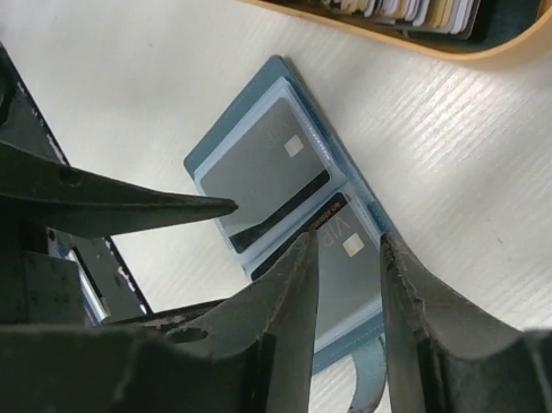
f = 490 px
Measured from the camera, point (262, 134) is 27.6 centimeters away.
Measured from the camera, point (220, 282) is 33.0 centimeters away.
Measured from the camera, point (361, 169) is 25.0 centimeters away.
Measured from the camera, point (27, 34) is 46.7 centimeters away.
